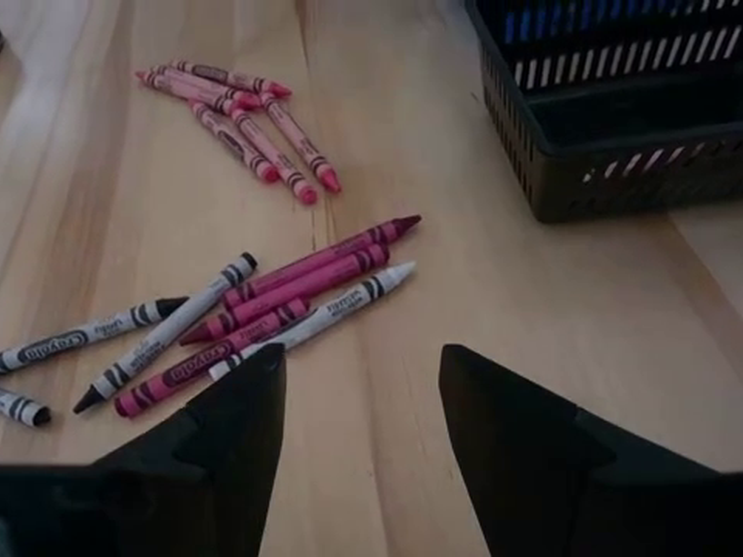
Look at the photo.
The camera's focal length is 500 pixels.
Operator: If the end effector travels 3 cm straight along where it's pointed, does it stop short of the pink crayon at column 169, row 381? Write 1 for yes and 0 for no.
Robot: 1
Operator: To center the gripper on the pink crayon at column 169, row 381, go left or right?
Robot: From what I can see, left.
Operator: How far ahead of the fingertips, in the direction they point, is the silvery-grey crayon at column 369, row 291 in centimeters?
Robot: 8.8 cm in the pointing direction.
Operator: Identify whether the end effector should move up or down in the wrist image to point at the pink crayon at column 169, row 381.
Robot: Move down in the image.
